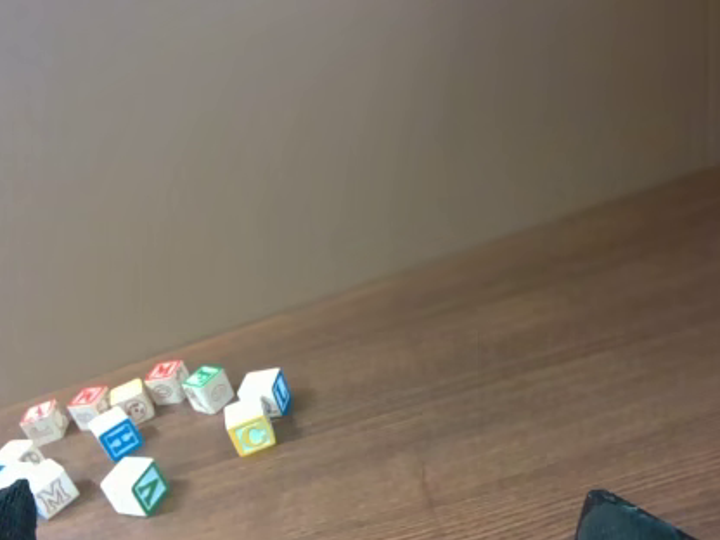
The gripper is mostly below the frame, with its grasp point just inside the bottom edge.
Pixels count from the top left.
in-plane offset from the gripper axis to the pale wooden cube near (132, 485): Left: 12.4 cm / down: 20.4 cm
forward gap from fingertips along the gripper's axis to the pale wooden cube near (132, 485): 23.4 cm
